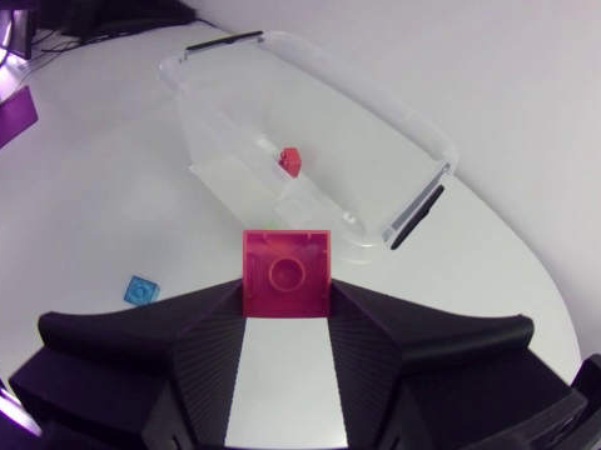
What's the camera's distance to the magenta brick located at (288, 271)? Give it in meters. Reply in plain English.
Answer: Roughly 0.103 meters.
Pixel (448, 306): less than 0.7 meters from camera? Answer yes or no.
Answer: yes
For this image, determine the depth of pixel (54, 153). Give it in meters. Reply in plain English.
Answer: Its depth is about 0.347 meters.
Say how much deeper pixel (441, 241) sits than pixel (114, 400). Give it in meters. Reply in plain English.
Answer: by 0.387 meters
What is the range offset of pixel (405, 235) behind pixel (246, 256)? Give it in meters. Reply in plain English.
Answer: Around 0.105 meters deeper.
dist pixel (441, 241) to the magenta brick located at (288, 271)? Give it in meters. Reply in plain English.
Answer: Best guess: 0.389 meters.
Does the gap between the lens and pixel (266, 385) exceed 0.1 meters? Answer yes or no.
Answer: yes
